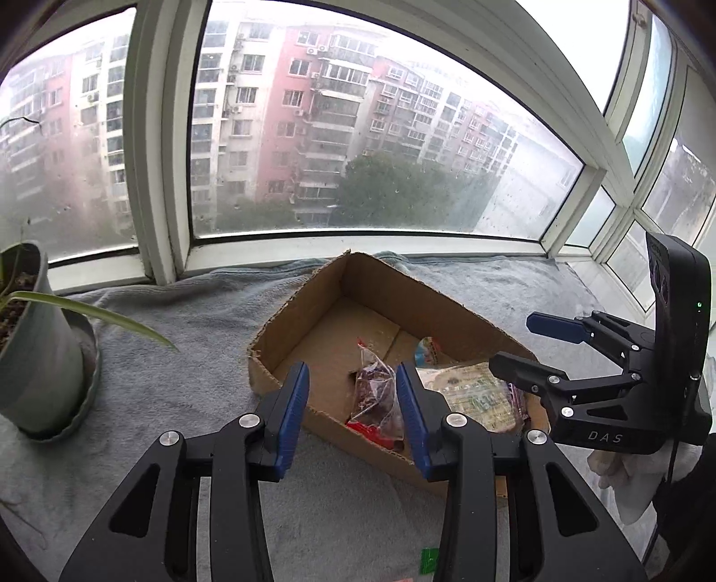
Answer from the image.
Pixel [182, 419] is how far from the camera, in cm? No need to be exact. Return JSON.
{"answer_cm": 18}
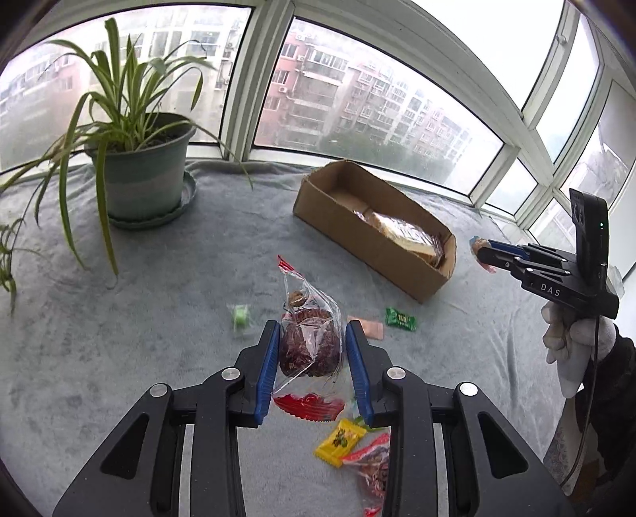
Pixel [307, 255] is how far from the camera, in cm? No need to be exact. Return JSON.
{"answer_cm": 33}
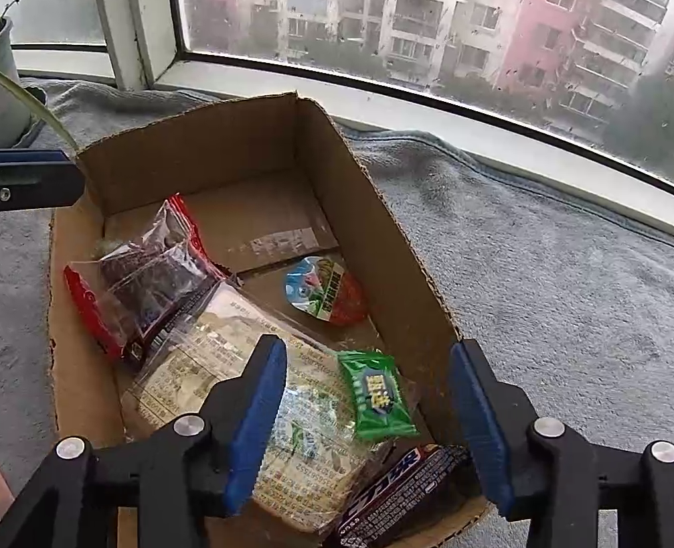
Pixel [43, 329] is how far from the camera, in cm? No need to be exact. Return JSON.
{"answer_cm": 22}
